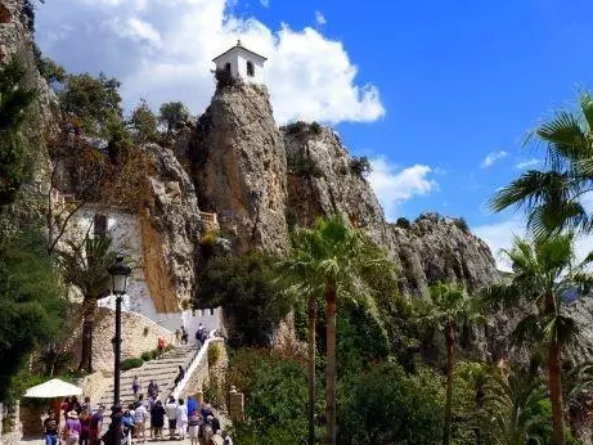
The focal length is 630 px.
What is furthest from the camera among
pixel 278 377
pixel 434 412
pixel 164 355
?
pixel 164 355

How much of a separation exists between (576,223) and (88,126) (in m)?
31.2

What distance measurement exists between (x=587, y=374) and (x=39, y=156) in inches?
797

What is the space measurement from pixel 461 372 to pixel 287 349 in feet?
36.1

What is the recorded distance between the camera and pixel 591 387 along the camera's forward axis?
13.8 m

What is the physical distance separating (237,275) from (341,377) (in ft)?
38.9

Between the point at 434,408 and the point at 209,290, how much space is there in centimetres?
2066

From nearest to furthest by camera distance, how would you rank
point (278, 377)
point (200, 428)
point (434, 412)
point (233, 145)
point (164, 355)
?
point (200, 428) → point (434, 412) → point (278, 377) → point (164, 355) → point (233, 145)

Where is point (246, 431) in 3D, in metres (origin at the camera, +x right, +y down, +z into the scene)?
(-1.36, 5.67, 17.05)

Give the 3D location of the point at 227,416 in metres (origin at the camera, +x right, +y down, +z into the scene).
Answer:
(-3.08, 8.61, 28.02)

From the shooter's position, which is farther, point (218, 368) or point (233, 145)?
point (233, 145)

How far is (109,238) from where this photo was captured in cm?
3278

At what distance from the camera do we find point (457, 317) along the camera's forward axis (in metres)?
26.5

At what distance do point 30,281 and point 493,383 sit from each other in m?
24.2

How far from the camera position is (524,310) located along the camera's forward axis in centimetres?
1487

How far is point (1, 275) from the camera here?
47.8 feet

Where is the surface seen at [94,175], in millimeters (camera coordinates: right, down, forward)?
(-11312, -2628, 36012)

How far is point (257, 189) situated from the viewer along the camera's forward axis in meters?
46.1

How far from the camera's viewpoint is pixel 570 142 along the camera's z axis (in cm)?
826

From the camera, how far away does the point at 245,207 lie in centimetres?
4538

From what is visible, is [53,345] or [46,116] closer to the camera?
[53,345]

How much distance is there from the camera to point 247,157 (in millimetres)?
46854

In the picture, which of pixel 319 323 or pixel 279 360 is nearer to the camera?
pixel 279 360
